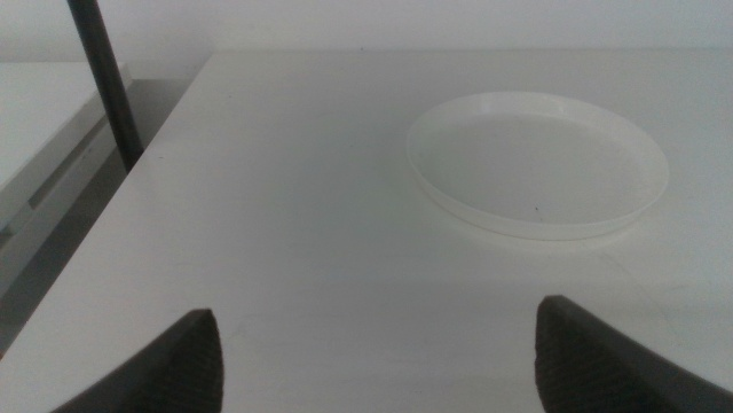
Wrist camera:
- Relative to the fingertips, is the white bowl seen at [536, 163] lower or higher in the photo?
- higher
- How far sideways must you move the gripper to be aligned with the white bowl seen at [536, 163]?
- right: 5.0 inches
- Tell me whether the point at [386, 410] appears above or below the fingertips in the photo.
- below
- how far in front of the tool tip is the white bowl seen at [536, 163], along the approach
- approximately 11.2 inches
